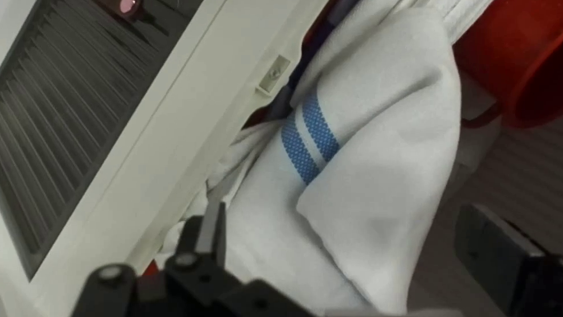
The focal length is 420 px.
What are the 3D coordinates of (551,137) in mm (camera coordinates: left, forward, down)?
(-237, 382, -18)

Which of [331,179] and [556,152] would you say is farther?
[556,152]

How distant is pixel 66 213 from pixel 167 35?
0.430 ft

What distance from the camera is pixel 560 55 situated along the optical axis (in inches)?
10.14

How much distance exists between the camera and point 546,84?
0.861ft

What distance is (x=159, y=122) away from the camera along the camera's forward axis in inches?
9.38

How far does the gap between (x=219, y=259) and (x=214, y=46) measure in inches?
5.54

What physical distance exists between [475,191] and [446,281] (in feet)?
0.29

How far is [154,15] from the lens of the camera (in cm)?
26.6

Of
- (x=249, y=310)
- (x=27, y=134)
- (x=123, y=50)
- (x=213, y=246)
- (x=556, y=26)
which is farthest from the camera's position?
(x=27, y=134)

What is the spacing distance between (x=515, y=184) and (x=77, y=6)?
40.4 centimetres

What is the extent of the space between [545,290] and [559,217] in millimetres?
316

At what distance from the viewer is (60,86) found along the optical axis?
1.047 feet

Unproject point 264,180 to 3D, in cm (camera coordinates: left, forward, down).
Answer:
(0.9, 21.7, 1.1)

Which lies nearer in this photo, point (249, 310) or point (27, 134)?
point (249, 310)

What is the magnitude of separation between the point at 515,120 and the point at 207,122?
0.573 feet

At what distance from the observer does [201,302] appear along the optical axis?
0.320ft

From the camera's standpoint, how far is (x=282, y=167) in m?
0.21

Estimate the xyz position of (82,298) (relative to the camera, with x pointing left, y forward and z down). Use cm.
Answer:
(4.6, 9.4, 3.2)

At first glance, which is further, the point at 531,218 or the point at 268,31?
the point at 531,218

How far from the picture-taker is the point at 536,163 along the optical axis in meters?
0.38

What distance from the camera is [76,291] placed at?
240mm

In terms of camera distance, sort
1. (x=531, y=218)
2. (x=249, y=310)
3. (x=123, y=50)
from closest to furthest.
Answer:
(x=249, y=310) → (x=123, y=50) → (x=531, y=218)
